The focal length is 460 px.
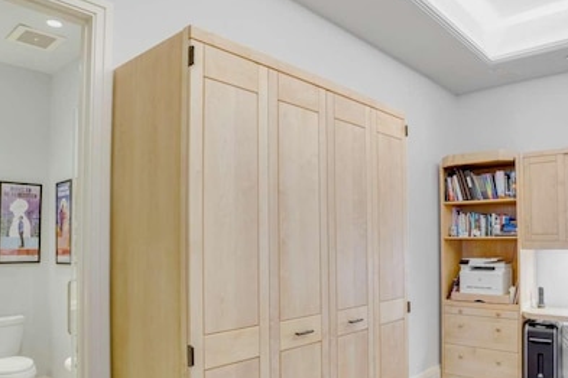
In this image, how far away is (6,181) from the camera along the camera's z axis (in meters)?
4.22

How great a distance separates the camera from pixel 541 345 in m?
3.60

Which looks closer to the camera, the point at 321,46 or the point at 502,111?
the point at 321,46

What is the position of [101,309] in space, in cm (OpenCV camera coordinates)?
(-78, 53, 201)

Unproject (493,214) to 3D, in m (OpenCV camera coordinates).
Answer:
(2.02, 0.24, 4.22)

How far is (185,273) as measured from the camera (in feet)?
5.33

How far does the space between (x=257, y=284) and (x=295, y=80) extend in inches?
37.1

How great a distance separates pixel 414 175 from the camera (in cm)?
412

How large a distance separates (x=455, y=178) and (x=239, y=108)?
9.99ft

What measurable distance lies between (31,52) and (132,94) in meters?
2.57

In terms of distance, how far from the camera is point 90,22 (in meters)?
2.12

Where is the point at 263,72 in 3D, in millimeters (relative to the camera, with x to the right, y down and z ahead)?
(-77, -482, 1983)

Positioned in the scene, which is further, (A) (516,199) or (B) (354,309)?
(A) (516,199)

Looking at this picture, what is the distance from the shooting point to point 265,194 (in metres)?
1.92

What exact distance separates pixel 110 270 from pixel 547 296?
3.88m

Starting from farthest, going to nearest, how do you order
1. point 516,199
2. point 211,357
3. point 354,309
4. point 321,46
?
point 516,199 → point 321,46 → point 354,309 → point 211,357

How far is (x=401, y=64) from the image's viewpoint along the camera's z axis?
405cm

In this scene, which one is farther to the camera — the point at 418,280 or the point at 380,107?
the point at 418,280

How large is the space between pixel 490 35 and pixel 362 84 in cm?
136

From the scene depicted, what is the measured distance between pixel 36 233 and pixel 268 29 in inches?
115

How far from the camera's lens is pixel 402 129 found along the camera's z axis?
9.23 ft

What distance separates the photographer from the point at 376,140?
2575mm

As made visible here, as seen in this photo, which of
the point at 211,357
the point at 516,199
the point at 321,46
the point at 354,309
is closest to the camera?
the point at 211,357
